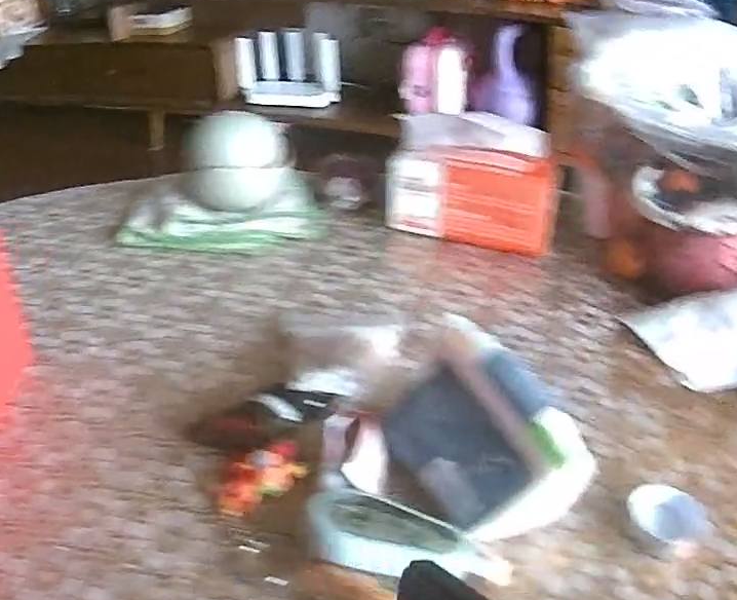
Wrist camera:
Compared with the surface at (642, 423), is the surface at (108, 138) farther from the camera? Yep.
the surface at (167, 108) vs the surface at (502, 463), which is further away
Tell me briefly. The surface at (167, 108) is deeper.
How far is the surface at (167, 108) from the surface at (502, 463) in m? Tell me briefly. About 1.84 m, straight-line.
